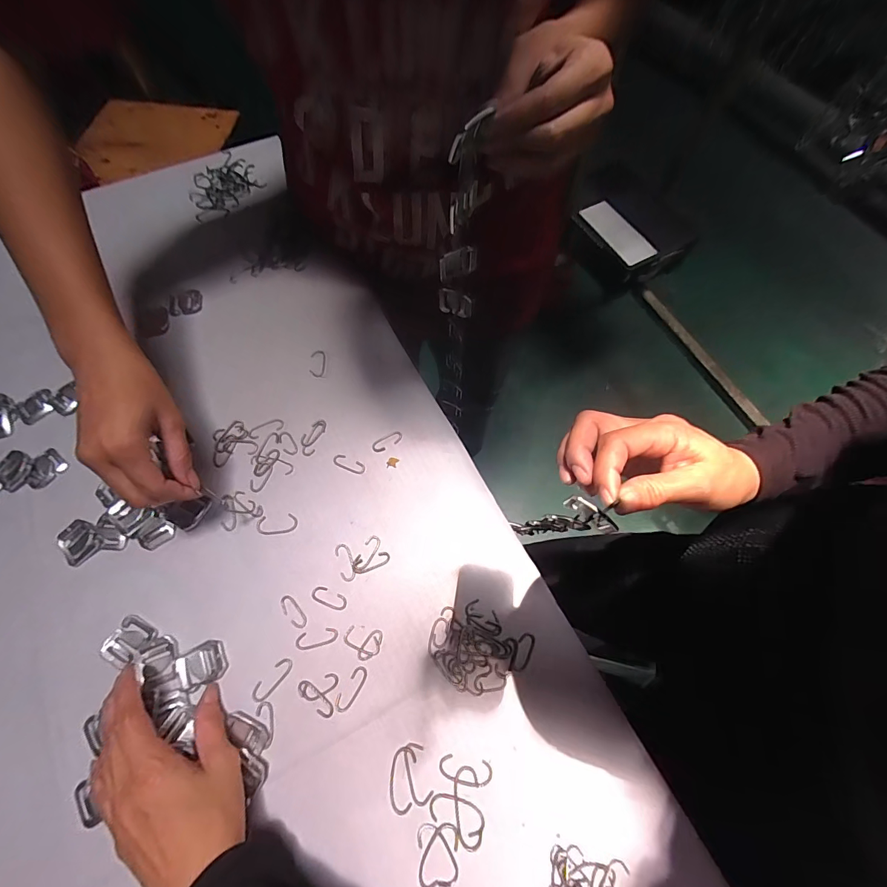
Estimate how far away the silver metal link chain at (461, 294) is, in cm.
42.5
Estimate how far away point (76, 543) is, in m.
0.356
